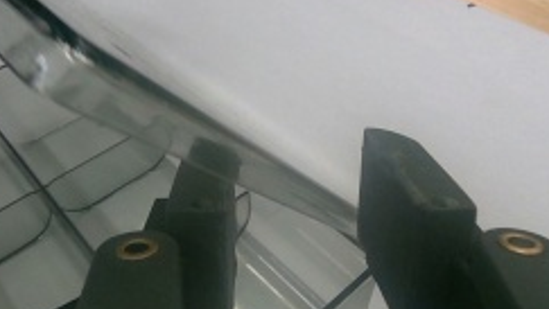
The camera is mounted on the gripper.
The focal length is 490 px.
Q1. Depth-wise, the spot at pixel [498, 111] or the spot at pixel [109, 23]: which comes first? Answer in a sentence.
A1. It looks like the spot at pixel [498, 111] is nearer.

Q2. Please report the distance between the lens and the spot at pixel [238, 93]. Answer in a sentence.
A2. The depth is 27.4 cm.

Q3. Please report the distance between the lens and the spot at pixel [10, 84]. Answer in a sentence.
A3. I'd say 22.7 cm.

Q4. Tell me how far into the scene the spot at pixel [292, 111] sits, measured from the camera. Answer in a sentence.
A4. Its depth is about 26.3 cm.

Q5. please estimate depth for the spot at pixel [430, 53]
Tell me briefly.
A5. About 29.6 cm from the camera.

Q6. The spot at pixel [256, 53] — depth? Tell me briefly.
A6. Estimated at 30.2 cm.

